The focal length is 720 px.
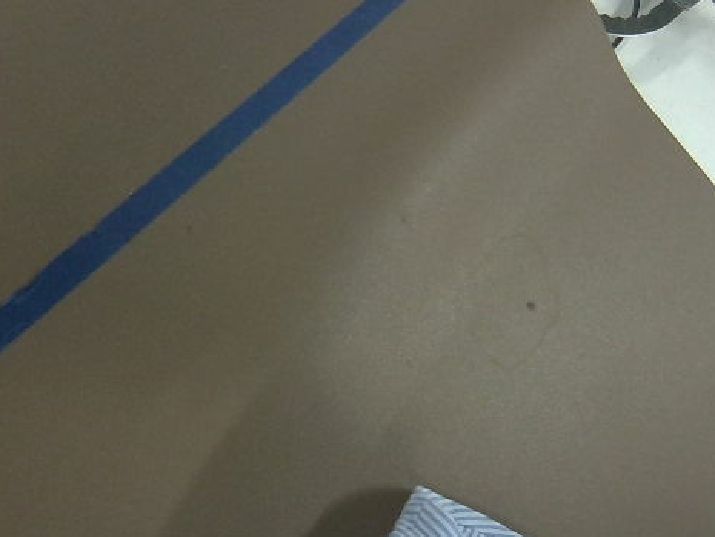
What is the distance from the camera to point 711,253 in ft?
1.033

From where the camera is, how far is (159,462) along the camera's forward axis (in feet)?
0.673

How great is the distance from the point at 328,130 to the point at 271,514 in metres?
0.129

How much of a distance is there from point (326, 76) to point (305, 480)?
5.46 inches

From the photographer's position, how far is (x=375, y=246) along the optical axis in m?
0.249

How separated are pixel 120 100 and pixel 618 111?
206 mm

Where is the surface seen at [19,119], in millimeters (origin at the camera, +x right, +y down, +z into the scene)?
(-99, -44, 210)

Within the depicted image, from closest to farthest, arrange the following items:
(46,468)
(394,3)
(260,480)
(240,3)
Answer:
1. (46,468)
2. (260,480)
3. (240,3)
4. (394,3)

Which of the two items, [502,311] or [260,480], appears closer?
[260,480]

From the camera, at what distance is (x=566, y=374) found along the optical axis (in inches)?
10.62

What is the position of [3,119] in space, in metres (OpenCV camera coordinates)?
(-0.103, -0.043, 0.208)

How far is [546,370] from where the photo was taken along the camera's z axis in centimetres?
26.6

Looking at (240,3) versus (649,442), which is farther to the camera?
(649,442)

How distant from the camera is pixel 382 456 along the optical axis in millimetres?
233

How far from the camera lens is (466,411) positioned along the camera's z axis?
0.249 m

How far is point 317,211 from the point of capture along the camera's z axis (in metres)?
0.243

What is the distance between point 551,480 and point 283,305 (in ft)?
0.383

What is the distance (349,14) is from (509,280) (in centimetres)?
11.5

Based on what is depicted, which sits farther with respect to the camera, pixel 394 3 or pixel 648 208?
pixel 648 208

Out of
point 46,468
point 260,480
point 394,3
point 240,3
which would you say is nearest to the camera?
point 46,468

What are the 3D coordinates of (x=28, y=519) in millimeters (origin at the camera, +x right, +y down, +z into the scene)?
(-87, 67, 189)

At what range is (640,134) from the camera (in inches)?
12.30

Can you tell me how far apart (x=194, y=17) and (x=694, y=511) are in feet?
0.860
